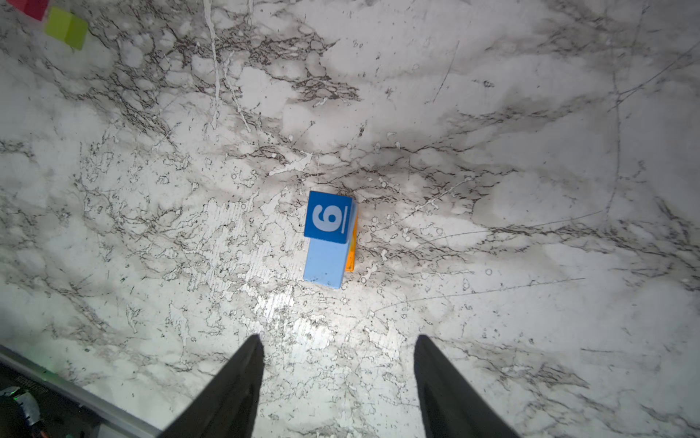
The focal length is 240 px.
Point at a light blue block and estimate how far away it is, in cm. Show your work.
Position in the image: (326, 259)
Edge pixels: (307, 256), (346, 264)
Apparent size = √((346 − 307)² + (264 − 256)²) = 40 px
Actual size ≈ 2.9 cm
Distance = focal length × actual size / apparent size = 240 × 2.9 / 40 = 17.4 cm
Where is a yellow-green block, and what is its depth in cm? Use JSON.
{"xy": [59, 17], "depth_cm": 26.5}
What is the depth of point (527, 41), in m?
0.208
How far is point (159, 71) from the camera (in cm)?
26.4
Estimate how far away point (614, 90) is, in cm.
19.9
